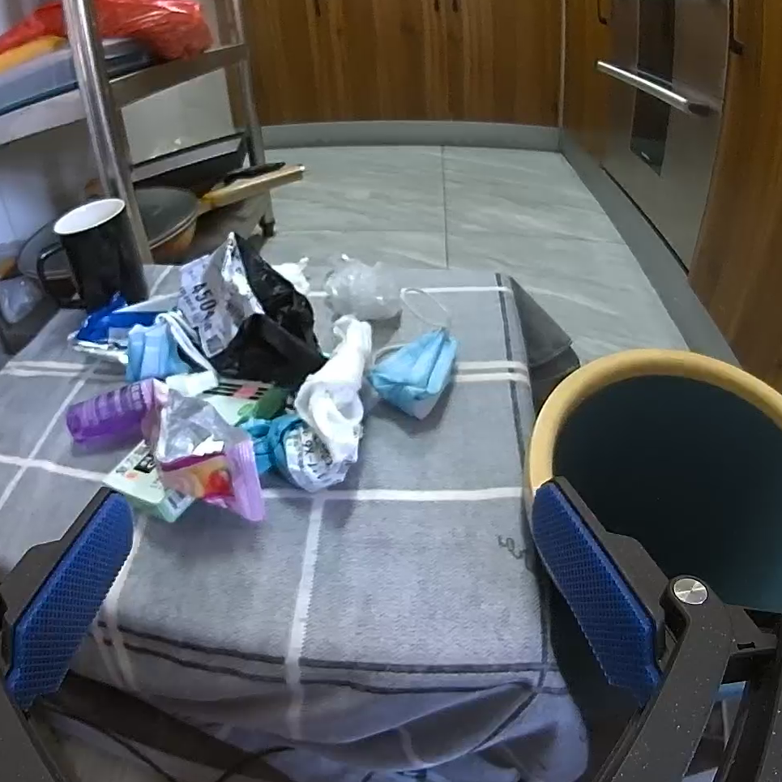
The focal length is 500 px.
Q: If a gripper meant to grasp the rightmost of the blue face mask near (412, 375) or the purple bottle near (111, 416) in the image slipped onto the other one, which did it end up grasping?
A: The purple bottle
Q: If only the left half of the picture were kept, would the purple bottle near (111, 416) be cropped out?
A: No
